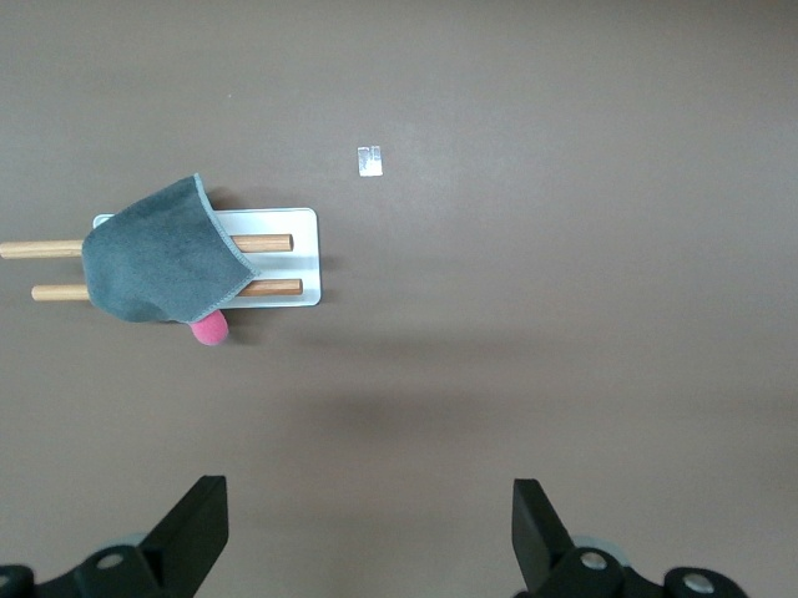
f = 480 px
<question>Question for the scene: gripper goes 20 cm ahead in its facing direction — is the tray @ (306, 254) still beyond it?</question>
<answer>yes</answer>
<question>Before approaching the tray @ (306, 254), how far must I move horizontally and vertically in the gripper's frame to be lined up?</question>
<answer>left 9.6 cm, then up 8.4 cm</answer>
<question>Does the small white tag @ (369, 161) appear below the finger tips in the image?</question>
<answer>no</answer>
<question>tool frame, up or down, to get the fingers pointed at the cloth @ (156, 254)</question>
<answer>up</answer>
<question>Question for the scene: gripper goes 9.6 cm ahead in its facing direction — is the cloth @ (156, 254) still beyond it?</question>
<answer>yes</answer>
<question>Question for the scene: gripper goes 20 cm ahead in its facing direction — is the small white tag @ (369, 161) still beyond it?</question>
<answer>yes</answer>
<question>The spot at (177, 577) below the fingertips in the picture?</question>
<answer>yes</answer>
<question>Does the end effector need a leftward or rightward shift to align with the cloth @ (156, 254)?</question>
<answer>left</answer>
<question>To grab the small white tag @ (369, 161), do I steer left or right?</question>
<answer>left</answer>
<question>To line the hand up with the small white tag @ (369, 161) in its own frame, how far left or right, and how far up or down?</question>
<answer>left 2.6 cm, then up 18.4 cm</answer>
